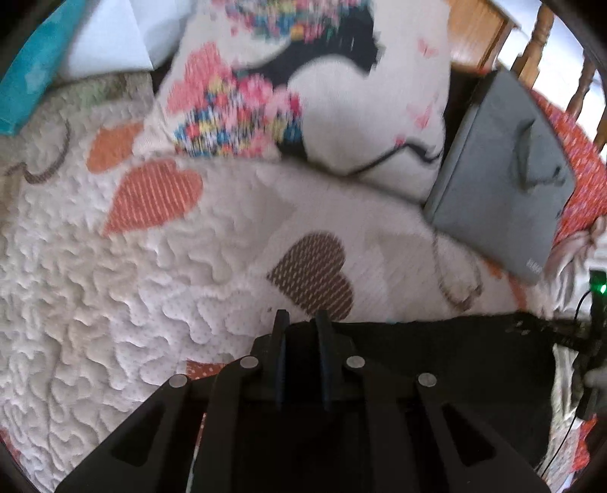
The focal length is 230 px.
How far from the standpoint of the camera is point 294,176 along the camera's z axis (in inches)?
9.37

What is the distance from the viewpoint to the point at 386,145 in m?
0.214

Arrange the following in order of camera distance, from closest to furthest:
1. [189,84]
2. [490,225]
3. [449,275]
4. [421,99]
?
[189,84] → [421,99] → [449,275] → [490,225]

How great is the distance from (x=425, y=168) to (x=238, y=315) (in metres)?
0.254

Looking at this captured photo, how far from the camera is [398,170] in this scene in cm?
23.5

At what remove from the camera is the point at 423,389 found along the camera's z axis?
62 millimetres

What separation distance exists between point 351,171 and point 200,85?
0.183 metres

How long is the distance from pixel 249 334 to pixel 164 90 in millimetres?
259

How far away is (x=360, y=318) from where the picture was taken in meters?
0.180

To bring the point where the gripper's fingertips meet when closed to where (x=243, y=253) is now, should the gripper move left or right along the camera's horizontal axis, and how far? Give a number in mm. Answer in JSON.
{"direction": "left", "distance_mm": 45}

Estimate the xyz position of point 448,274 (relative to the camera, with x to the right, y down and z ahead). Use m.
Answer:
(0.175, 0.023, 0.240)

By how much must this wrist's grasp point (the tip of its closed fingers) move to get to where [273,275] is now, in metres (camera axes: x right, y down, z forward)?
(-0.022, -0.020, 0.046)

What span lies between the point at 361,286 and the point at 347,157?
0.131m

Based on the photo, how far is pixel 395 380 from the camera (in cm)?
6.8

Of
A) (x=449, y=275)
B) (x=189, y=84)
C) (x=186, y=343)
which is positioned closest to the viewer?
(x=186, y=343)

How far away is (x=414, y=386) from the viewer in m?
0.066

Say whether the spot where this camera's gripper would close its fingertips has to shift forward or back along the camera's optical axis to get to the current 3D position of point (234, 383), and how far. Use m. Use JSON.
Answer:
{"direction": "back", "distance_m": 0.064}

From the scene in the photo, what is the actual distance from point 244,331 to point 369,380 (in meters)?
0.101

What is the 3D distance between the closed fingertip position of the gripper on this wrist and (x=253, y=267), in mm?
62

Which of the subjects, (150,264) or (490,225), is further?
(490,225)

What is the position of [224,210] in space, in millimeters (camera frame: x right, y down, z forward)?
(-66, -39, 190)

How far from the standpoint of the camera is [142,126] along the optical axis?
0.206 m

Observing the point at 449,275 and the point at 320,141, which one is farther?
the point at 449,275

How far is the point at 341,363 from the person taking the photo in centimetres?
8.0

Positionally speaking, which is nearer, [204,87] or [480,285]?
[204,87]

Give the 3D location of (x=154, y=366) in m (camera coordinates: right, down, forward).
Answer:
(-0.093, 0.070, 0.113)

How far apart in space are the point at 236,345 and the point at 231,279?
48 mm
